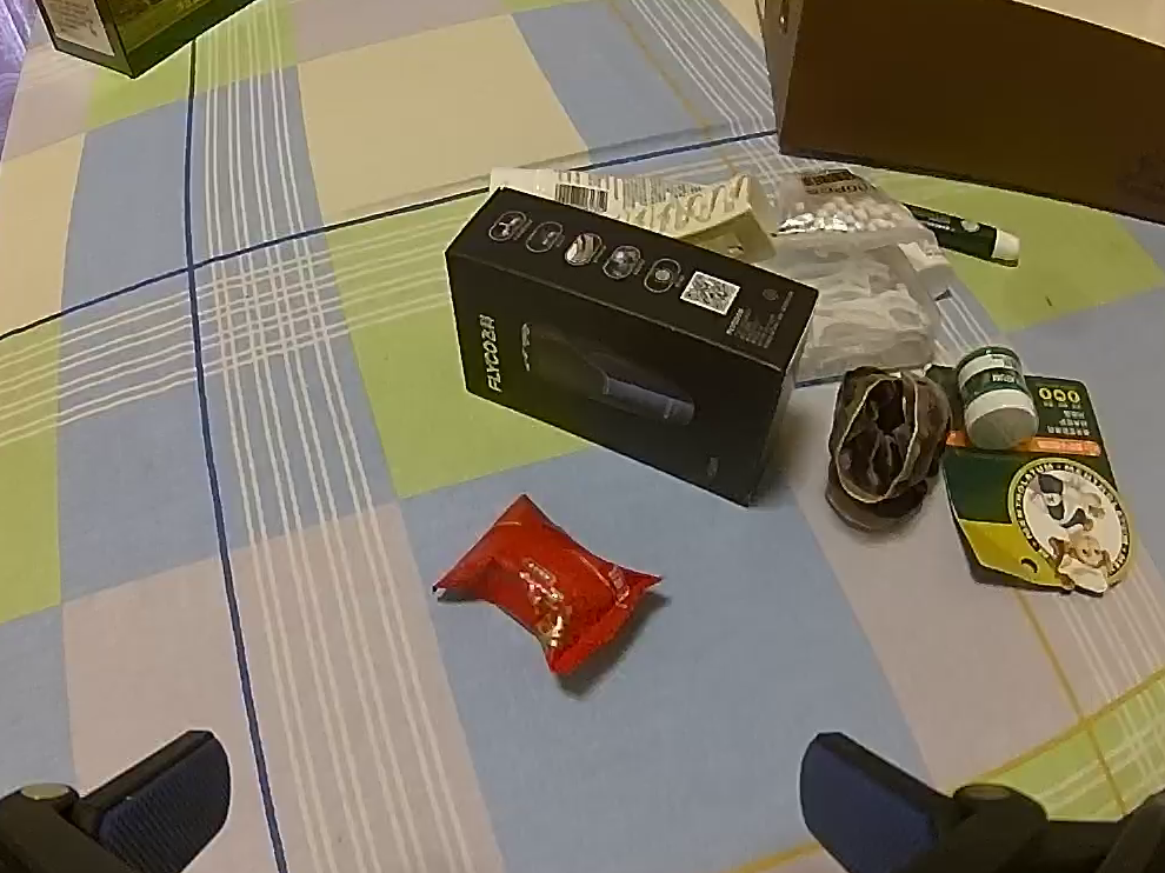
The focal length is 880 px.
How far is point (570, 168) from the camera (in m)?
0.428
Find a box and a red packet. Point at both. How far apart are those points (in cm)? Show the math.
Box: at (646, 344), depth ≈ 28.3 cm
Red packet: at (528, 567), depth ≈ 28.9 cm
Offset in the image plane ≈ 8.3 cm
Depth offset = 28.9 − 28.3 = 0.6 cm
Total distance = √(offset in the image plane² + depth offset²) = √(8.3² + 0.6²) = 8.3 cm
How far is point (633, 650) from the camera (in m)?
0.301
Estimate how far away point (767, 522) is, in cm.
32.2
